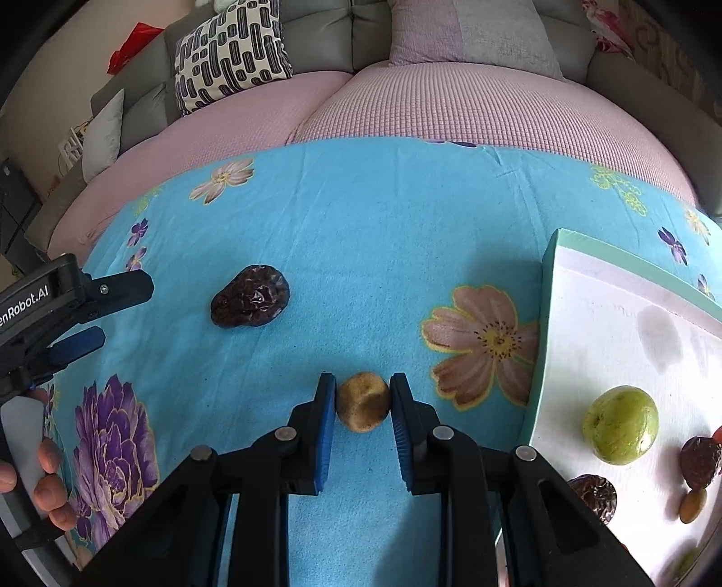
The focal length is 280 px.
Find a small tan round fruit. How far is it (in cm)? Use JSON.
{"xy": [364, 396], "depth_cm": 11.0}
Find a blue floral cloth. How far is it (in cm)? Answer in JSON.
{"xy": [407, 249], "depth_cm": 17.6}
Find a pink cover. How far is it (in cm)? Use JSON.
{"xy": [485, 104], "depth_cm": 27.0}
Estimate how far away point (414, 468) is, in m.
0.070
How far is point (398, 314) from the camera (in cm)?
15.6
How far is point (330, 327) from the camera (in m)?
0.160
